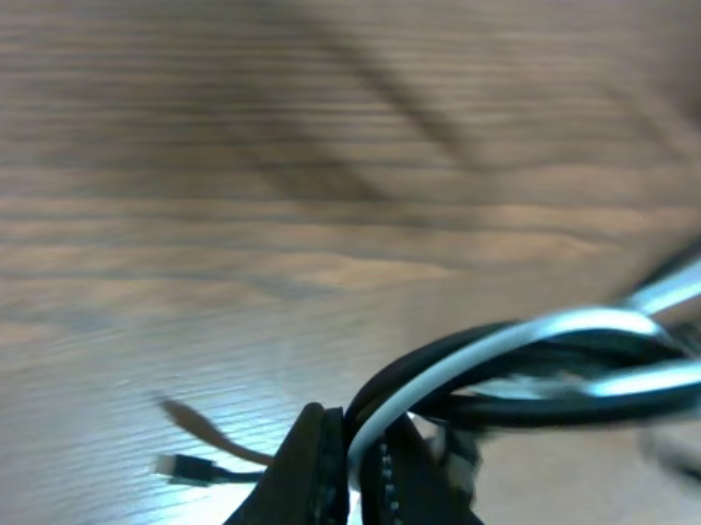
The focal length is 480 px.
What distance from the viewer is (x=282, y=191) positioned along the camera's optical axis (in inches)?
8.81

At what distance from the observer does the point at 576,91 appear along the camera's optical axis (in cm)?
27.1

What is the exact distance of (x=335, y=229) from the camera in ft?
0.754

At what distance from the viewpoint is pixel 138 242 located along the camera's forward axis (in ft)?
0.678

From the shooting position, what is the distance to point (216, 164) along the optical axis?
8.53 inches

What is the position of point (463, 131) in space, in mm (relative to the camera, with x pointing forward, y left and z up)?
(250, -60, 69)

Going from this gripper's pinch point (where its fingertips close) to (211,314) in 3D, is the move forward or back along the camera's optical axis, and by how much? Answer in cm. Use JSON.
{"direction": "forward", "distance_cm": 11.8}

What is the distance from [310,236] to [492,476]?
0.158 m

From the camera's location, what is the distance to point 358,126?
0.771 ft

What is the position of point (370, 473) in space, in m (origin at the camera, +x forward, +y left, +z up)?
(0.076, -0.003, -0.034)

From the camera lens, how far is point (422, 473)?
66mm

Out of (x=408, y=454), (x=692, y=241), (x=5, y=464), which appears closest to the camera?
(x=408, y=454)

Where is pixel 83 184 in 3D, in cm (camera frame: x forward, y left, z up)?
(20.2, 11.3, 3.3)

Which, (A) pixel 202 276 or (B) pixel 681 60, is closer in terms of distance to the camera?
(A) pixel 202 276

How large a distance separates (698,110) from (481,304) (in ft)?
0.649

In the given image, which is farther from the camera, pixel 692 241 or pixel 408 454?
pixel 692 241

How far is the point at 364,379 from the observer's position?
0.231 meters

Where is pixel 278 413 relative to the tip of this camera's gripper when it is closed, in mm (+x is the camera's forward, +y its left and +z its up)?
(125, 34, -36)

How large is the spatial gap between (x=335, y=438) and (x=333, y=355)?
0.147 m

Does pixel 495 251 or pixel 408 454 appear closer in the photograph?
pixel 408 454

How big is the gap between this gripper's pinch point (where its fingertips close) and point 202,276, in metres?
0.138

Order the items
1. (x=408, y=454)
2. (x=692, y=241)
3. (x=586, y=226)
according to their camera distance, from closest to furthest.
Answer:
(x=408, y=454)
(x=586, y=226)
(x=692, y=241)

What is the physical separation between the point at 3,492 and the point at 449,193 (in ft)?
0.778

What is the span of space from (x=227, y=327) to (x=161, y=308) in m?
0.029

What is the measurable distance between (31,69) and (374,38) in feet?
0.508

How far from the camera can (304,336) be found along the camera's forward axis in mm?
224

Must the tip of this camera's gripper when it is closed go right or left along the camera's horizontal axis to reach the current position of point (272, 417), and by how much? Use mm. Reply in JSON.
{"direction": "left", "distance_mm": 36}
